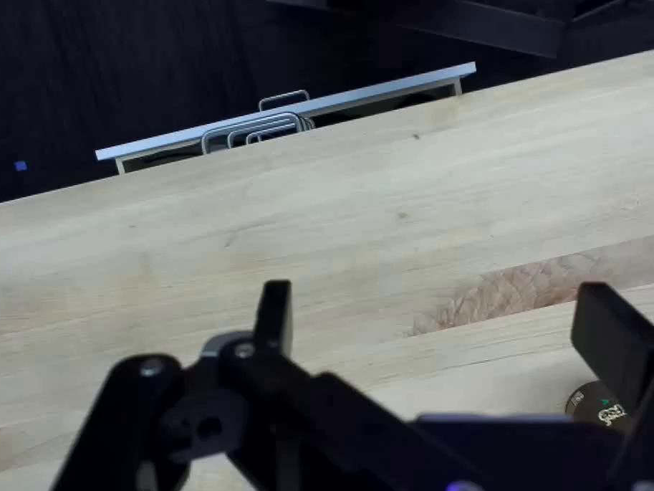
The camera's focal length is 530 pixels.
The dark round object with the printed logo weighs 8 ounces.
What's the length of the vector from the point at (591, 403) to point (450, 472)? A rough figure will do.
46 cm
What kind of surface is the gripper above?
A light wooden tabletop
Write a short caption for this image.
A black robotic gripper reaches over a mostly bare wooden table.
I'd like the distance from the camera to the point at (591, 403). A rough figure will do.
46 cm
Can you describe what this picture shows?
A black gripper is held over a pale wooden tabletop, with a dark round object partly hidden by one finger and some bent metal loops beyond the table's far edge.
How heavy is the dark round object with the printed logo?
8 ounces
